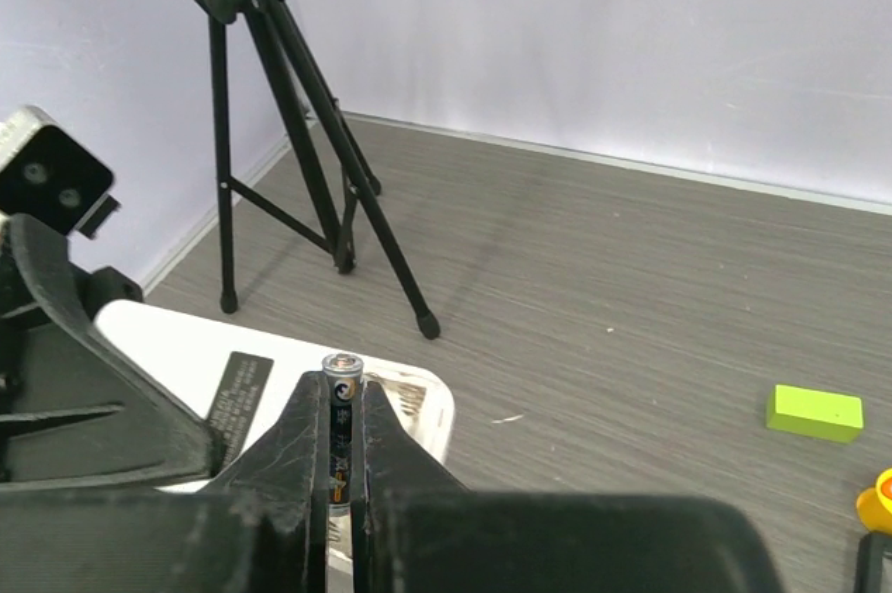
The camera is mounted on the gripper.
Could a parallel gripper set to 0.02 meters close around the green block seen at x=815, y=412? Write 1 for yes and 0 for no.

0

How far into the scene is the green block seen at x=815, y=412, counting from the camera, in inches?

16.3

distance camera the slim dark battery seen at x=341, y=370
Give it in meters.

0.137

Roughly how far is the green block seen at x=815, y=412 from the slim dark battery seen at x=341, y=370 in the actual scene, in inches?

16.8

